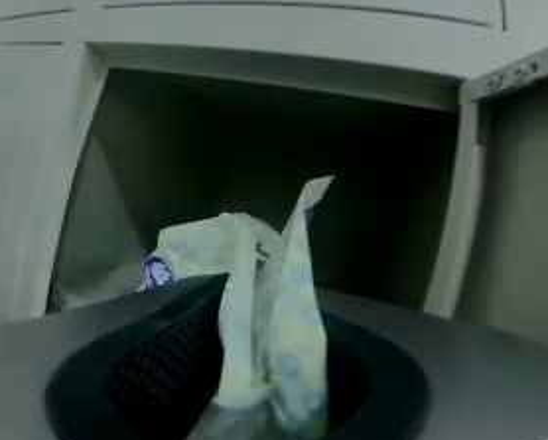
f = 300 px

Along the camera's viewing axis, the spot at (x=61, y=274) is 9.5 inches out.
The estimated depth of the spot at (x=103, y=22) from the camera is 6.3 inches.
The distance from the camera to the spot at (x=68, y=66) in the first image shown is 6.7 inches.
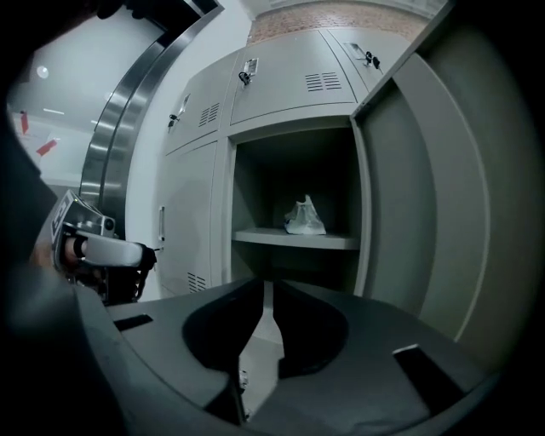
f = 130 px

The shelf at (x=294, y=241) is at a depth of 9.7 inches.
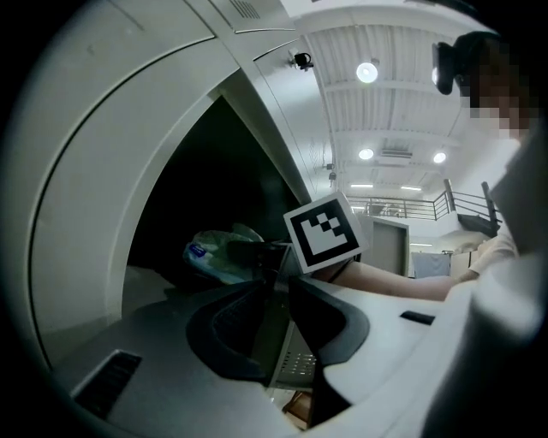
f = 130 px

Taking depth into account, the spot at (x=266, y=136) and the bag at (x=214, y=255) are 7.2 inches apart.
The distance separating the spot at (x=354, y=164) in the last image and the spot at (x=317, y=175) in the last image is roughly 222.8 inches.
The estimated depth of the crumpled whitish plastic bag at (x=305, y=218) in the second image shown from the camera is 11.1 inches.
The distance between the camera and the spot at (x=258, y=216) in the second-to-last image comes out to 18.4 inches.
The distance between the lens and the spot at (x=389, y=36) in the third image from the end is 4.7 inches.
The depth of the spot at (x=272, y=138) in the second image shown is 10.2 inches.
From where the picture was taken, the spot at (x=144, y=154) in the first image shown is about 12.4 inches away.
